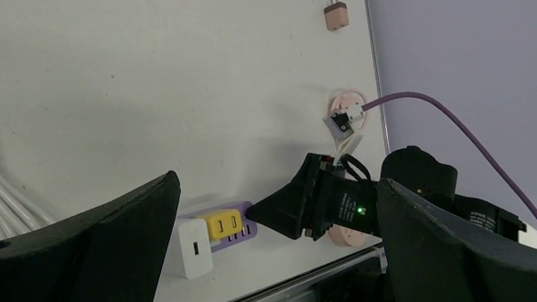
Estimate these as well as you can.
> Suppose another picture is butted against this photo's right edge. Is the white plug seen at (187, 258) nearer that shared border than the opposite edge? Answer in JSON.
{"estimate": "no"}
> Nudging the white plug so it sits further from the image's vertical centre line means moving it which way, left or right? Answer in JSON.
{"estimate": "left"}
